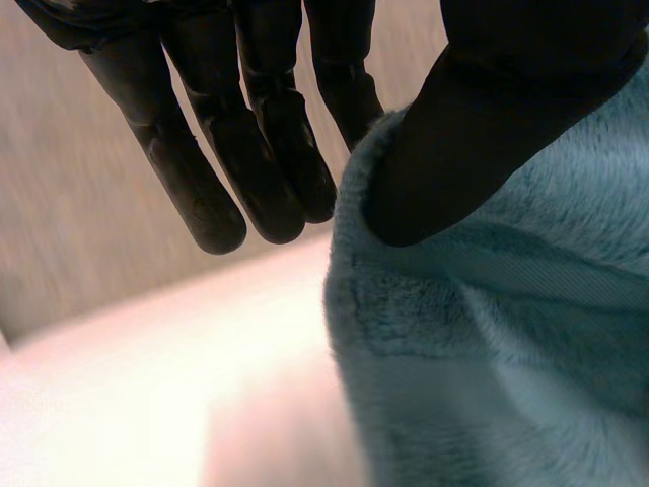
Depth to pixel [73, 80], please.
[A] 1.039m
[B] 0.550m
[C] 1.963m
Answer: B
Give the depth of pixel [289, 257] relative to the camera.
[A] 0.619m
[B] 2.488m
[C] 4.986m
[D] 1.241m
Answer: A
which is deeper pixel [39, 241] or pixel [188, 310]
[A] pixel [188, 310]
[B] pixel [39, 241]
Answer: B
Tell me if pixel [13, 161] is nearer to the camera than 0.8m.
[A] No
[B] Yes
Answer: B
